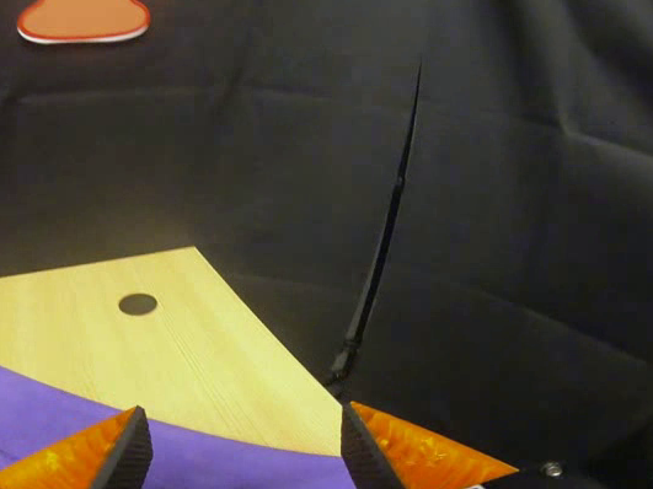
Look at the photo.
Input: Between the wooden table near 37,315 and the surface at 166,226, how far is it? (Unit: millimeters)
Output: My estimate is 262 millimeters.
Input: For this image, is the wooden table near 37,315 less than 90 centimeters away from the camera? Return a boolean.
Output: True
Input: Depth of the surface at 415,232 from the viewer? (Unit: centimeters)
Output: It's roughly 76.2 centimeters from the lens.
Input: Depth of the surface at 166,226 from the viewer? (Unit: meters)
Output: Estimated at 0.592 meters.
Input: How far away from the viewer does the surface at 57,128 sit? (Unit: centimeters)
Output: Approximately 39.2 centimeters.
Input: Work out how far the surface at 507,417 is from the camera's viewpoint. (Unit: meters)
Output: Roughly 0.687 meters from the viewpoint.
